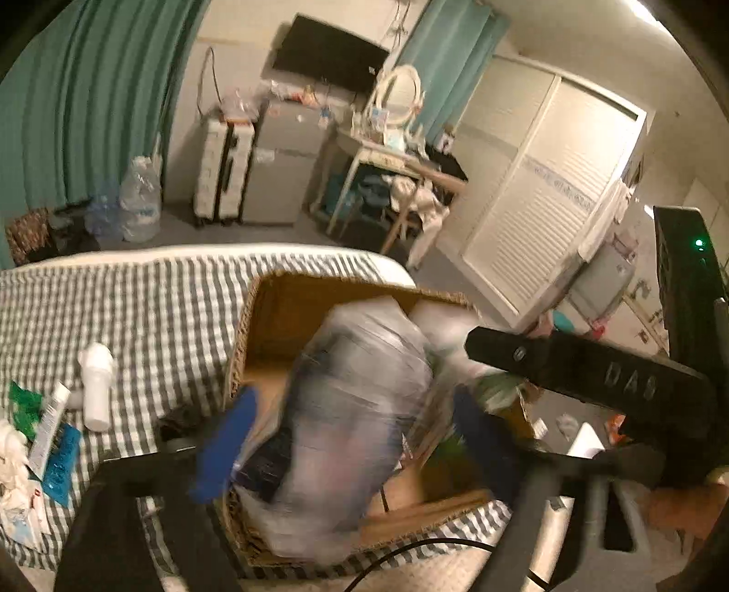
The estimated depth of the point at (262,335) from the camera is 0.29 meters.
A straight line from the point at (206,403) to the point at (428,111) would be 2.41 meters long.
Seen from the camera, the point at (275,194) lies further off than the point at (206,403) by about 1.31 meters.
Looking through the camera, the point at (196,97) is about 1.16 meters away.
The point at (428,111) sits 1.90 meters from the camera.
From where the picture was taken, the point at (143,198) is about 1.01 meters away.
